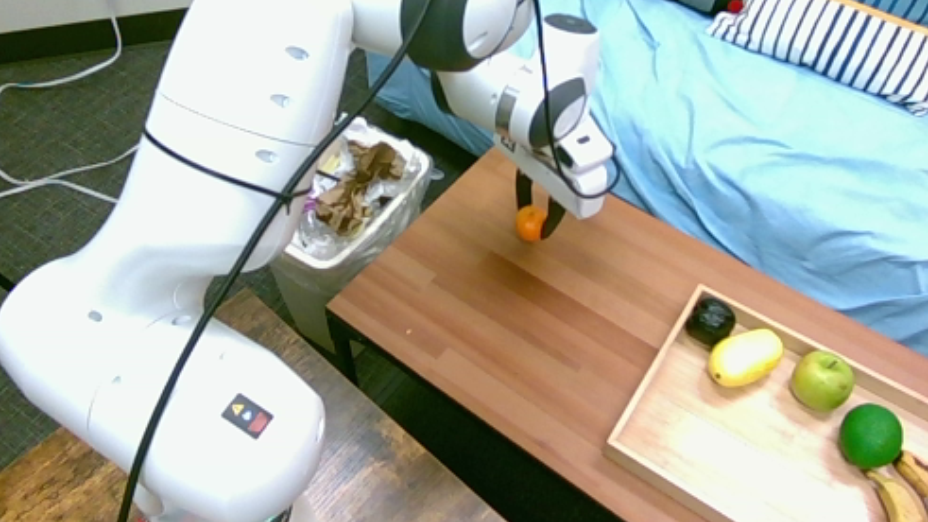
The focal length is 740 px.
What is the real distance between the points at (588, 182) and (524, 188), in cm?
15.5
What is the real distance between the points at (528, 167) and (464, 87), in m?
0.222
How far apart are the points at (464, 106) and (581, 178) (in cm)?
18.7
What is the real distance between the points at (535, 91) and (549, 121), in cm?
3.8
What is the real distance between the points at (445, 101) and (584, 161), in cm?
19.8
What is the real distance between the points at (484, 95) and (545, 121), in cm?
8.0
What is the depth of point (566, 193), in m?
1.015
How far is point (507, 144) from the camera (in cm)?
110.1
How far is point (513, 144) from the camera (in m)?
1.088
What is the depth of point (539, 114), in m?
0.857
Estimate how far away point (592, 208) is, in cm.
100.2
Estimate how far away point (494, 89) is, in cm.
88.0
